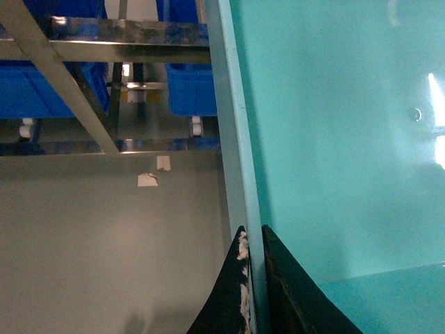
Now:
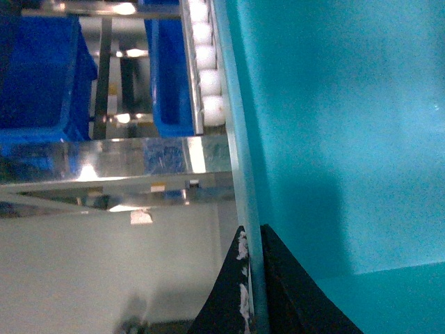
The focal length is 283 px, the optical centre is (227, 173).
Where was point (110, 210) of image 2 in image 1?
[123, 152]
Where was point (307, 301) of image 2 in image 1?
on the gripper
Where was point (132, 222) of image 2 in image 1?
[139, 184]
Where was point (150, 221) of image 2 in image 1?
[155, 185]
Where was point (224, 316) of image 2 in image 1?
on the gripper
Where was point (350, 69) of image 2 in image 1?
out of view
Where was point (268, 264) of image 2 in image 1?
on the gripper
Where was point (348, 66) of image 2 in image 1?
out of view
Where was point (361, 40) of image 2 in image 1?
out of view
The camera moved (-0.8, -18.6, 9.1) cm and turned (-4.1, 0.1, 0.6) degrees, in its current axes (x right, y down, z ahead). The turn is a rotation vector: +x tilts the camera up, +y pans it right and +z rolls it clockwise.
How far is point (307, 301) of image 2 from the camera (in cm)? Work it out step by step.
Same point in image 1: it moves with the camera, so can't triangulate
Estimated depth ~ 6.6 cm
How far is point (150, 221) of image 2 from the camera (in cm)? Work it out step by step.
Same point in image 1: (155, 185)
Lens distortion: small
Without the rotation = (155, 185) rotated by (4.1, -0.1, -0.6) degrees = (155, 165)
Shift in y = 165 - 221 = -56 px
Pixels from centre = 165 - 173 = -8 px
Depth = (focal length * move down - pixels from centre * move ahead) / shift = (283 * (-18.6) - (-8) * 9.1) / (-56) = (-5263.8 - (-72.8)) / (-56) = -5191 / (-56) = 92.7 cm
